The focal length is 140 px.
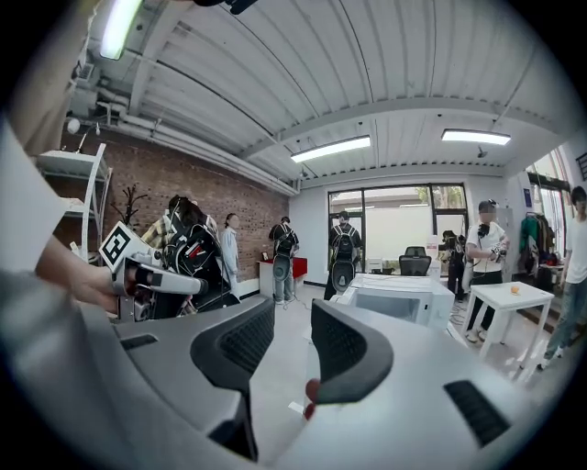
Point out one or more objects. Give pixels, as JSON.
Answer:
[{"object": "microwave", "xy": [400, 298]}]

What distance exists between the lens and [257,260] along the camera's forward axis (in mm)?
3072

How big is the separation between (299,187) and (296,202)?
18.62 inches

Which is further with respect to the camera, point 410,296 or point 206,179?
point 206,179

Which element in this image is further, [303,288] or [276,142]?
[303,288]

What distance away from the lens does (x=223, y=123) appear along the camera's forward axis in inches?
63.59

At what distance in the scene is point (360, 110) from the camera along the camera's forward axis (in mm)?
1284

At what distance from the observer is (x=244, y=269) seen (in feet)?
9.059

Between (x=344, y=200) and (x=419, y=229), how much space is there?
80.77 inches

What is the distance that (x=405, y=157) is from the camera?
2204mm

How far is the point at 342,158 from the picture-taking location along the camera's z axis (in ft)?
8.586

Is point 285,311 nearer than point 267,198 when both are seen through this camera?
Yes

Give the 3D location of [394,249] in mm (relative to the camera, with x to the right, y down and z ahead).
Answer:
(2441, 423, 2932)

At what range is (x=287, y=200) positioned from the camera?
4.167 metres

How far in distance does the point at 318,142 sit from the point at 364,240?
252.8 centimetres

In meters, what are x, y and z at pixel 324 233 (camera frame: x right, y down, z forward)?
(0.801, 0.047, 3.677)

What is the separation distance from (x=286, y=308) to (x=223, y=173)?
2.824 meters

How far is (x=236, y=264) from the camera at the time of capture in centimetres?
199.1
